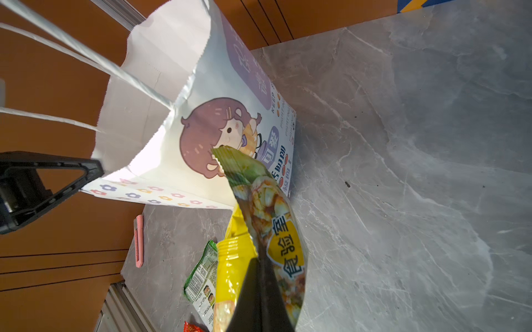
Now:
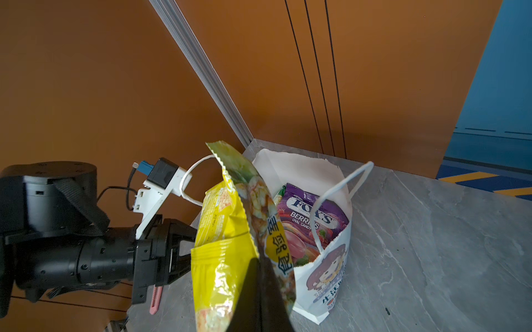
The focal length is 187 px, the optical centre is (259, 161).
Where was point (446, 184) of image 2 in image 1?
[410, 13]
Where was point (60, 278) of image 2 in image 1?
moved
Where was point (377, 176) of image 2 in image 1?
[329, 43]
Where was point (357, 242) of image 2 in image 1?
[311, 127]
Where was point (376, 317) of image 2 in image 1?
[336, 194]
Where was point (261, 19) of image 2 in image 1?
out of view
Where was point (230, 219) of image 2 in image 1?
moved
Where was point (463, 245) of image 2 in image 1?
[430, 78]
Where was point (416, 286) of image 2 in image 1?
[377, 146]
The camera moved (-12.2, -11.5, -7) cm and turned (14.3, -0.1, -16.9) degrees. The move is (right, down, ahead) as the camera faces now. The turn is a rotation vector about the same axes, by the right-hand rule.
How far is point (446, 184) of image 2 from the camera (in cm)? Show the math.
Same point in image 1: (410, 13)
Lens distortion: small, but non-square pixels can throw off triangulation
Estimated depth ≈ 42.2 cm
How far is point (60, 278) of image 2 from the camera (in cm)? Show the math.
Same point in image 1: it moved, so can't triangulate
Estimated depth ≈ 19.5 cm
